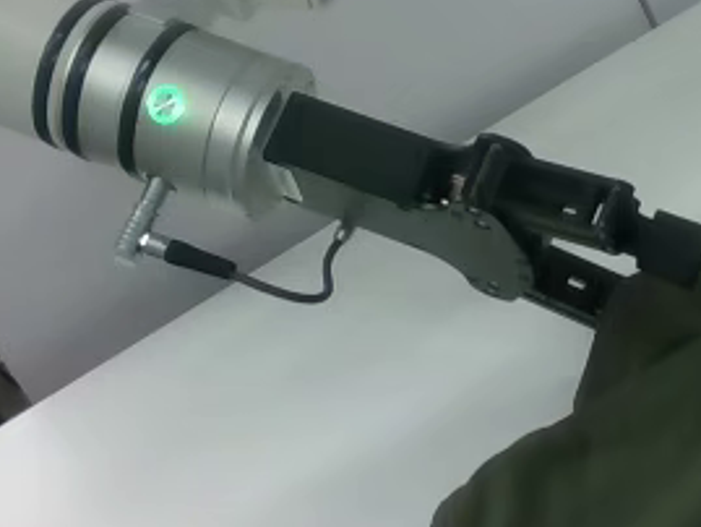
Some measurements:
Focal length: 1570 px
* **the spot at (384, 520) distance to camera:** 21.9 in.
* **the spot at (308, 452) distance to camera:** 24.6 in.
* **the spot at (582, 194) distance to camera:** 19.9 in.
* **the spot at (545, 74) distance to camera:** 33.2 in.
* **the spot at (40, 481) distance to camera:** 28.9 in.
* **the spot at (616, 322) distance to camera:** 21.7 in.
